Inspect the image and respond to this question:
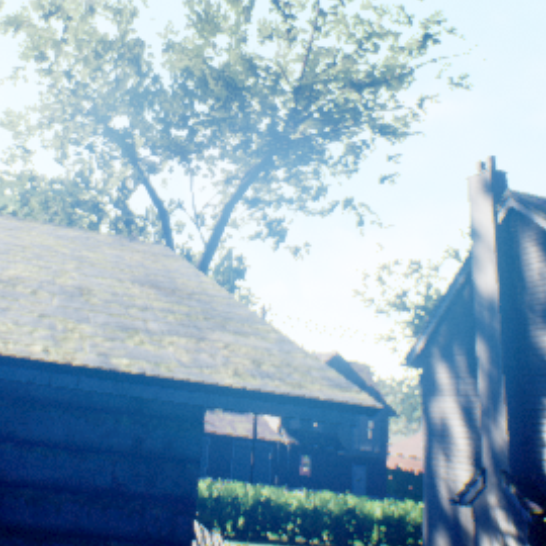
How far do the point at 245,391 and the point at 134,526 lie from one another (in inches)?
62.1

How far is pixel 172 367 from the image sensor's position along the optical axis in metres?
3.63

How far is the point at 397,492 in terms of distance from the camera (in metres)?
65.0

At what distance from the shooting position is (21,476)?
14.2 feet

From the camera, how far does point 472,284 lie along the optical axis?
21.4 m

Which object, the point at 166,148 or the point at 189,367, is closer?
the point at 189,367

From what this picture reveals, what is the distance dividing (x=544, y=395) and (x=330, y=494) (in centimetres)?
1566

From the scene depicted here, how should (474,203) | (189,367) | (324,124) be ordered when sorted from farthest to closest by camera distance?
(324,124) > (474,203) > (189,367)

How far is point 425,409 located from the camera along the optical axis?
22936 mm

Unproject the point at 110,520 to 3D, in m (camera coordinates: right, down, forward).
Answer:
(-1.10, 1.57, 4.50)

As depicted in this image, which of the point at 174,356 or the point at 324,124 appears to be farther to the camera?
the point at 324,124

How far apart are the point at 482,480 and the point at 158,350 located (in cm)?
1708

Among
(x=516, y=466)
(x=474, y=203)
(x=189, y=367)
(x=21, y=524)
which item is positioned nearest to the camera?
(x=189, y=367)

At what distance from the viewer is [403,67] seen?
81.3 ft

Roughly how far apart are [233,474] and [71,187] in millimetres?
38713

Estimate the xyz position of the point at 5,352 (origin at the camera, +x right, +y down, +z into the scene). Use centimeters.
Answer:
(-132, 38, 315)

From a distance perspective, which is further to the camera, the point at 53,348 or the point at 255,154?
the point at 255,154

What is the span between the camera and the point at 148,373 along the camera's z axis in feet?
11.2

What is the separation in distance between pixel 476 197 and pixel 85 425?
17978mm

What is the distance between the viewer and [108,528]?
4485 mm

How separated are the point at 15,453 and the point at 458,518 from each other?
742 inches

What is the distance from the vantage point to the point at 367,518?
31774 millimetres

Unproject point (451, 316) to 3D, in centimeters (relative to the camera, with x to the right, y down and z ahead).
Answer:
(547, 113, 2214)
